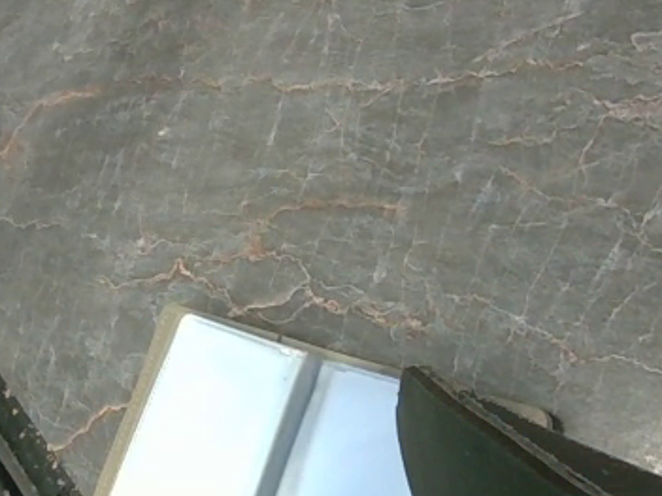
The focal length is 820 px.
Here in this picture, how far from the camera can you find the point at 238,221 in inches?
13.54

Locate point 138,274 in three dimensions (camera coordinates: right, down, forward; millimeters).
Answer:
(-91, 12, 377)

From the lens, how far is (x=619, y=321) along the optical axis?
23.4 cm

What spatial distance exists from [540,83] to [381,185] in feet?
0.200

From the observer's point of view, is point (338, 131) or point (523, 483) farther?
point (338, 131)

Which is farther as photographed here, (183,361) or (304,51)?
(304,51)

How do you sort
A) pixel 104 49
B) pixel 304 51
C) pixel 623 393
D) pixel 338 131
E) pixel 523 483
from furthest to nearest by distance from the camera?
pixel 104 49 > pixel 304 51 > pixel 338 131 > pixel 623 393 > pixel 523 483

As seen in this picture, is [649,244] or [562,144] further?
[562,144]

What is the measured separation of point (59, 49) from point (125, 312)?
228 millimetres

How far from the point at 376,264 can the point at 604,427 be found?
9.4 cm

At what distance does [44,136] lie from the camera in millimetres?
487

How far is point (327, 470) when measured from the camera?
25.6 cm

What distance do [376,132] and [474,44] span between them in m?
0.044

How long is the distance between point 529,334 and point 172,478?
0.430ft

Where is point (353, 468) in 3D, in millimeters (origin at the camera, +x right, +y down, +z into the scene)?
(6, 67, 248)

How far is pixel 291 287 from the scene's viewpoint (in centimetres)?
31.2

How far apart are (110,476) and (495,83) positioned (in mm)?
208

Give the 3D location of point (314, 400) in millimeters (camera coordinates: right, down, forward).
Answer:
(-6, 51, 275)

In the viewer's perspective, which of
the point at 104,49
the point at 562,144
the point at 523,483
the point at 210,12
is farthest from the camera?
the point at 104,49

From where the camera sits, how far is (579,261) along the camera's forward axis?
24.7 centimetres

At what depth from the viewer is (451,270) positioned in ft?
0.890

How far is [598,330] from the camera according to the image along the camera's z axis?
236 millimetres

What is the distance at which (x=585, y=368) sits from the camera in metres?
0.234
